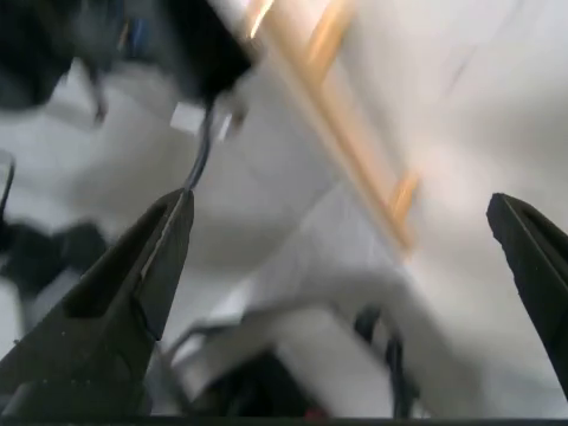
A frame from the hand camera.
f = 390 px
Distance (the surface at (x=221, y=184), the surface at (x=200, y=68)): 639 millimeters.
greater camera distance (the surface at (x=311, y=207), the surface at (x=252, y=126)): The surface at (x=311, y=207).
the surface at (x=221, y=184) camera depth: 807 millimeters.
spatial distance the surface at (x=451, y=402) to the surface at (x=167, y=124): 675 millimeters.
